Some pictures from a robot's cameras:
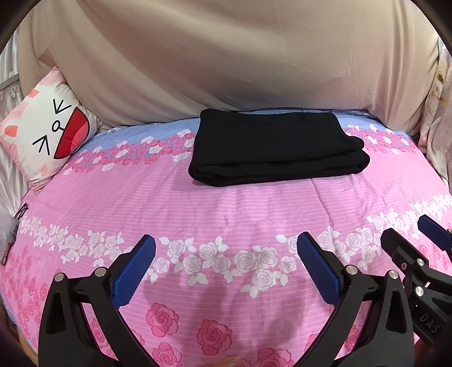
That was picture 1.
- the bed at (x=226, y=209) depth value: 23.1 centimetres
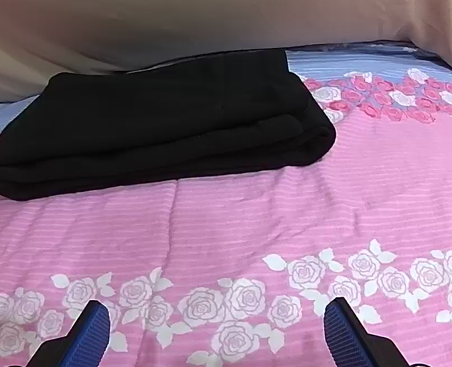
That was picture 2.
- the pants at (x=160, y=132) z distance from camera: 26.6 centimetres
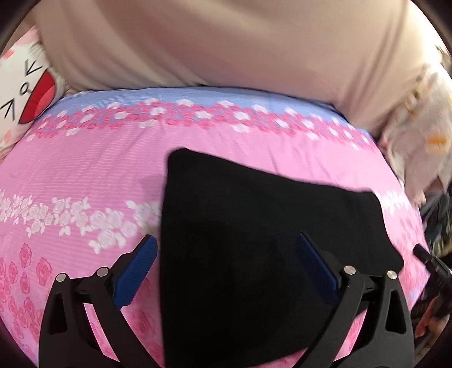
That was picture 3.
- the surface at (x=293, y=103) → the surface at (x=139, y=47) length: 46.7 centimetres
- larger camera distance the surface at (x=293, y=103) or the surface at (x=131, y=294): The surface at (x=293, y=103)
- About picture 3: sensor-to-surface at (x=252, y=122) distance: 36.7 centimetres
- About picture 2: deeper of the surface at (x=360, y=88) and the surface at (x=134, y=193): The surface at (x=360, y=88)
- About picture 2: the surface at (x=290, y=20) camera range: 41.7 centimetres
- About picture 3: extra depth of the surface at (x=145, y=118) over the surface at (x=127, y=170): 8.9 centimetres
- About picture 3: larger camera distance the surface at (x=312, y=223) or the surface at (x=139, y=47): The surface at (x=139, y=47)
